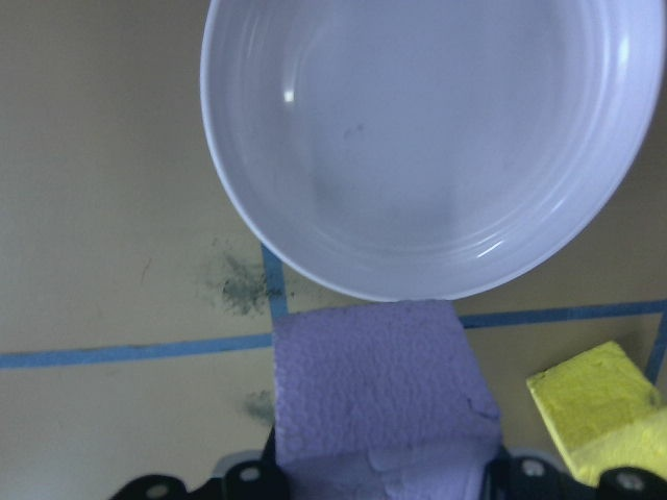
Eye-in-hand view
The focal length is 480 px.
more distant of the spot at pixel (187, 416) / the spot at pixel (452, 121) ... spot at pixel (187, 416)
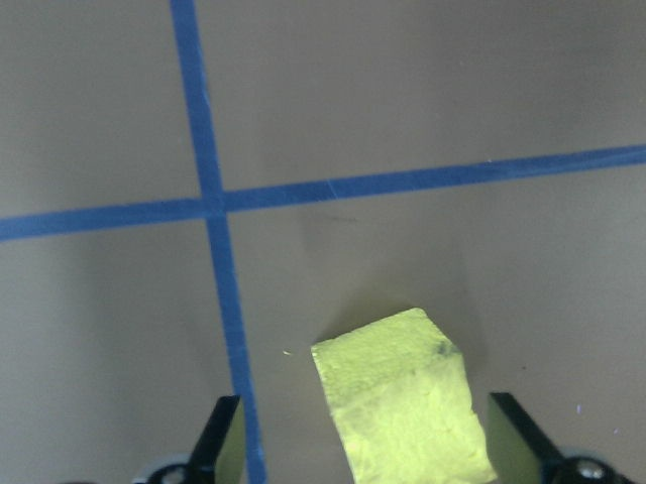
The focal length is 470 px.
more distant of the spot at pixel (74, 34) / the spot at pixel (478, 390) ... spot at pixel (478, 390)
